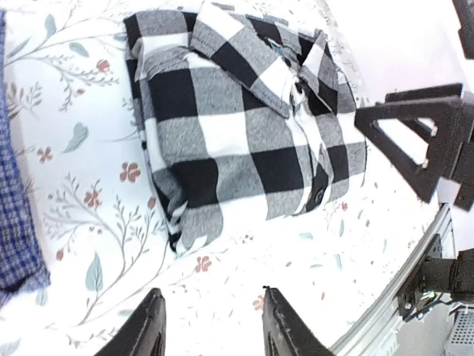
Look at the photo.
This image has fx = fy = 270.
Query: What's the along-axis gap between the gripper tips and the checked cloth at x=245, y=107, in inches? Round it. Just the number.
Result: 6
